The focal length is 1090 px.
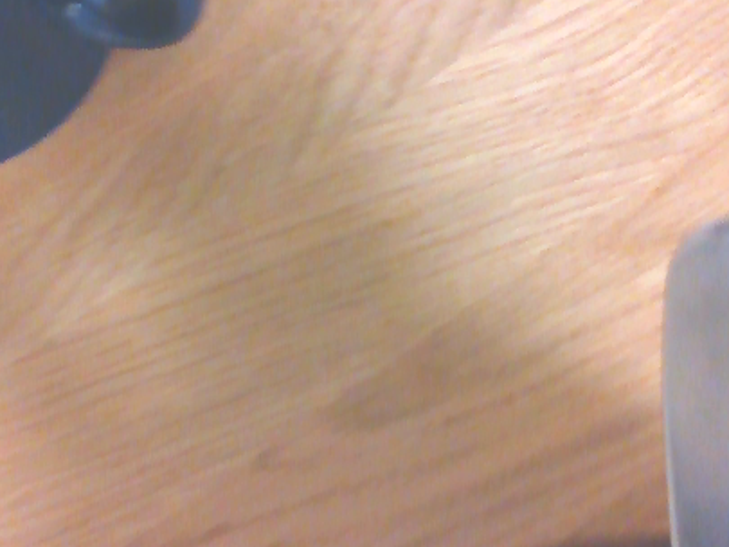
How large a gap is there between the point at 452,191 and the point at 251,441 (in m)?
0.069

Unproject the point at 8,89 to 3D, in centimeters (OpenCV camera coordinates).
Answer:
(-7.8, -4.0, 24.0)

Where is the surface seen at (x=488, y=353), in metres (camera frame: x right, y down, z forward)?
(0.025, 0.016, 0.222)

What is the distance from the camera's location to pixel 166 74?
25.8 centimetres

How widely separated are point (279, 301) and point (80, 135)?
6.5 centimetres

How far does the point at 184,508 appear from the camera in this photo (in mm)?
221

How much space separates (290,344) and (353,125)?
0.053 m

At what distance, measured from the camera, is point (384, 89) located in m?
0.248

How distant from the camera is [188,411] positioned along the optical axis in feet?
0.748

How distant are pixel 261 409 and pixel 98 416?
36 millimetres

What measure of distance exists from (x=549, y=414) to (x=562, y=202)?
4.6 cm

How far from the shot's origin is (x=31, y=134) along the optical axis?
9.98 inches

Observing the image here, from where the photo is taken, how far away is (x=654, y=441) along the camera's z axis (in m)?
0.211

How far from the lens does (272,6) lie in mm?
261

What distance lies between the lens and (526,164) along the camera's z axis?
0.774ft

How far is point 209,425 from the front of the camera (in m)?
0.226

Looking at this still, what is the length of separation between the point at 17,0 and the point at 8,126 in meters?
0.033

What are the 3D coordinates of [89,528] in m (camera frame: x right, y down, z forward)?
(-0.056, 0.052, 0.222)
